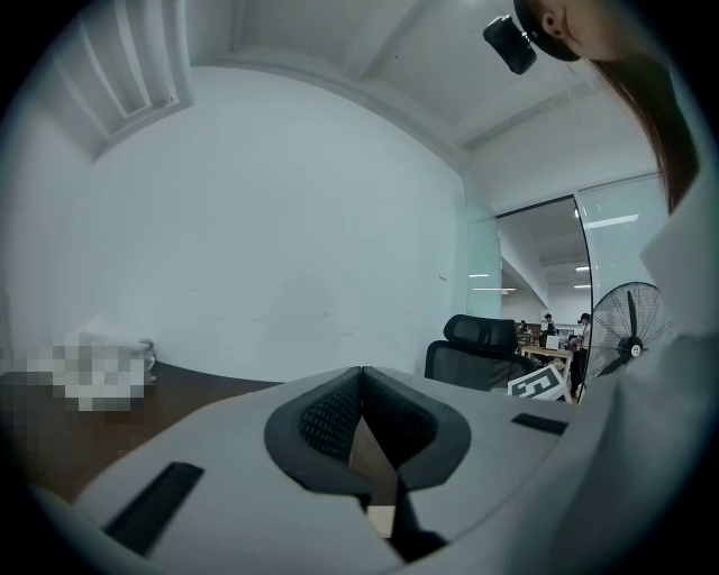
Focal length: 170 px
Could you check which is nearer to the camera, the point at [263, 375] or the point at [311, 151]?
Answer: The point at [263, 375] is closest.
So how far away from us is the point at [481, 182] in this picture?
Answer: 198.8 cm or so.
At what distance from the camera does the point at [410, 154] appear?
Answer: 118.3 cm from the camera.
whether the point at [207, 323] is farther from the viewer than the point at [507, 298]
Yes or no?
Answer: No
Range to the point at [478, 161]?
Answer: Around 204.0 cm.
